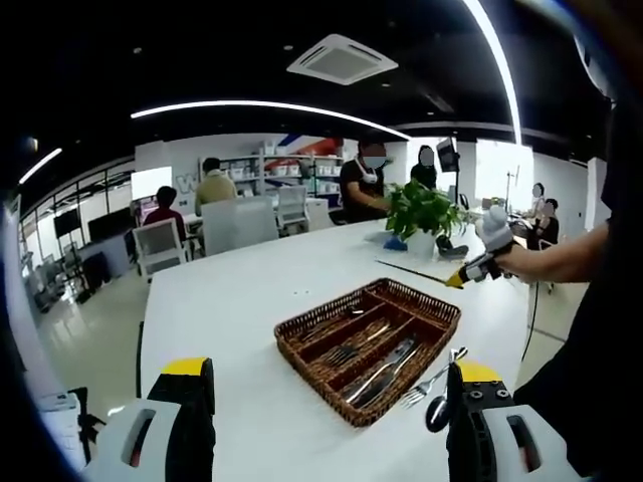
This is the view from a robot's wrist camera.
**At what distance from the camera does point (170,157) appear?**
312.7 centimeters

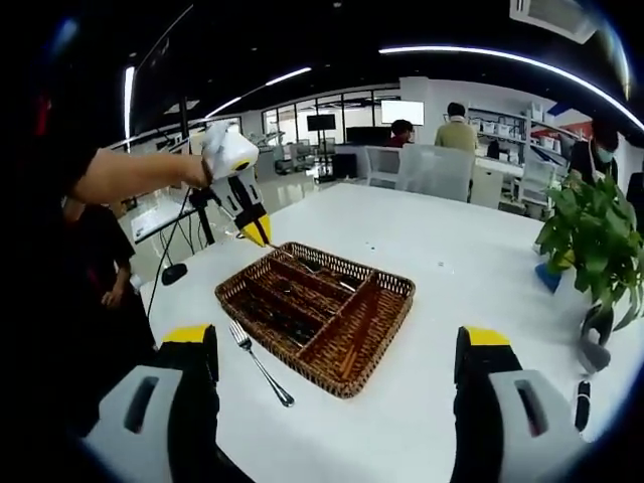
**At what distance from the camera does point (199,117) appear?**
503.5 centimeters

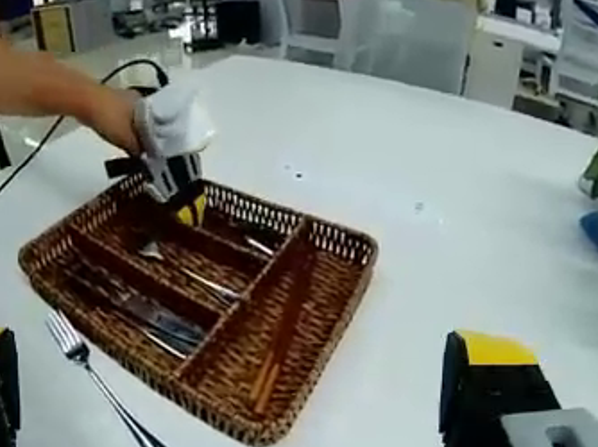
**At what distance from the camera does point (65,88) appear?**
31.9 centimeters

